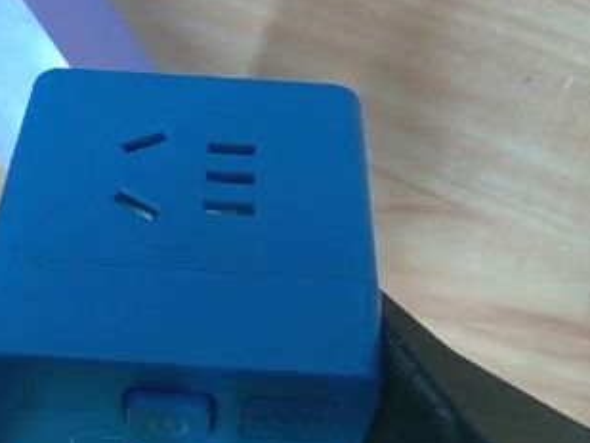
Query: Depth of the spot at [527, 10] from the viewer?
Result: The depth is 21.9 centimeters.
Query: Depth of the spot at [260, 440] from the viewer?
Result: The depth is 12.2 centimeters.
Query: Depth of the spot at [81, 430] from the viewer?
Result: The depth is 11.9 centimeters.
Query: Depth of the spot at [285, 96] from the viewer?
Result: The depth is 14.2 centimeters.
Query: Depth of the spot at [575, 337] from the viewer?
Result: The depth is 25.2 centimeters.
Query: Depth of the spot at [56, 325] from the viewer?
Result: The depth is 11.0 centimeters.
